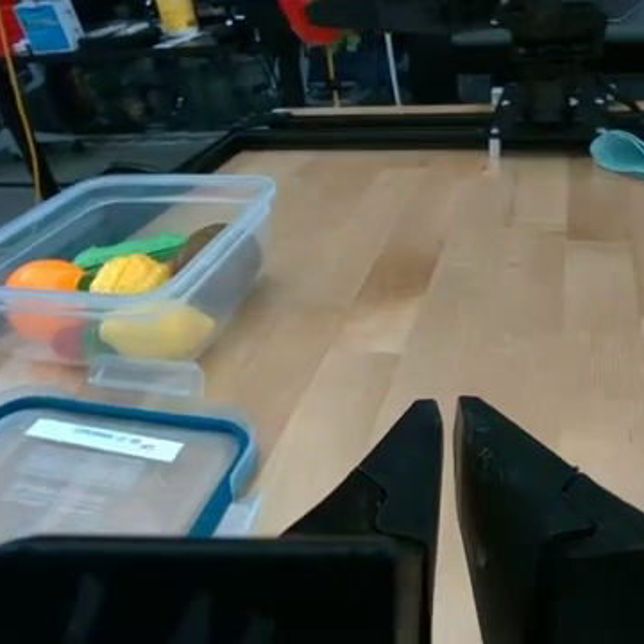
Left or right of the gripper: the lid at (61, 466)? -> Left.
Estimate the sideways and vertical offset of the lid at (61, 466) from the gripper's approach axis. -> Left by 0.182 meters, down by 0.112 meters.
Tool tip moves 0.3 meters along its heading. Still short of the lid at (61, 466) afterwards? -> No.
